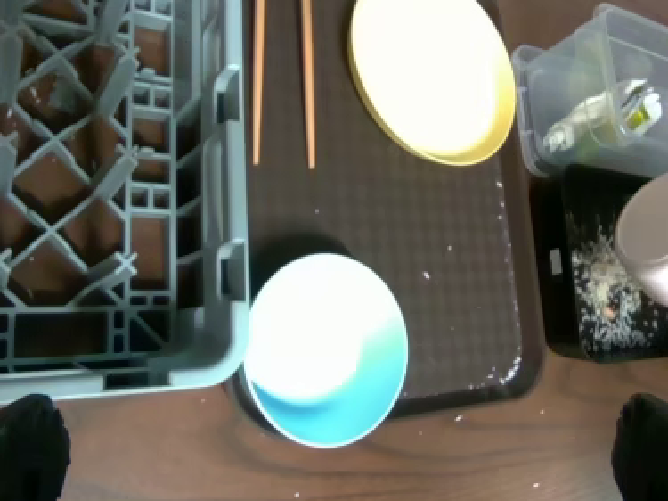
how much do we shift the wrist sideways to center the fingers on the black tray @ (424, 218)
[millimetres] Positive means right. 77
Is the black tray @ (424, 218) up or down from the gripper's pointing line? down
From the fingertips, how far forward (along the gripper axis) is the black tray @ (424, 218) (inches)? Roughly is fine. 15
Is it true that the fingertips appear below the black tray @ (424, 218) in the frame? yes
